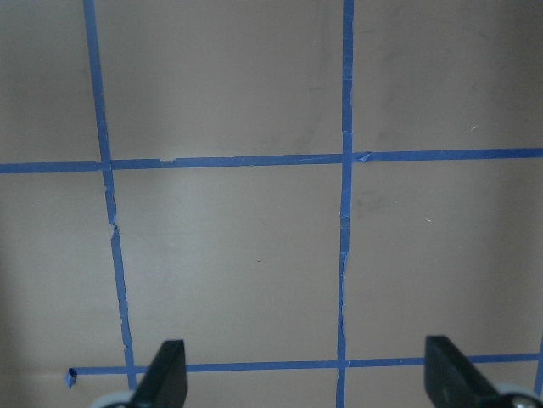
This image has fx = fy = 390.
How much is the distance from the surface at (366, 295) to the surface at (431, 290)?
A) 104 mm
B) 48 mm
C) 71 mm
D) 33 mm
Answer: C)
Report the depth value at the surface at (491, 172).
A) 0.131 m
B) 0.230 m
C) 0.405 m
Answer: C)
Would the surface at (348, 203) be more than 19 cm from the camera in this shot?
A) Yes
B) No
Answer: A)
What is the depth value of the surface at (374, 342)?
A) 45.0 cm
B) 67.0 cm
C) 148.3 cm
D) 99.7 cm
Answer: A)
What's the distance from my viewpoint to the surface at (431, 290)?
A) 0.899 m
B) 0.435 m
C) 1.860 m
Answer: B)
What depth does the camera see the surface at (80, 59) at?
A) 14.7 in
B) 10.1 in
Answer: A)
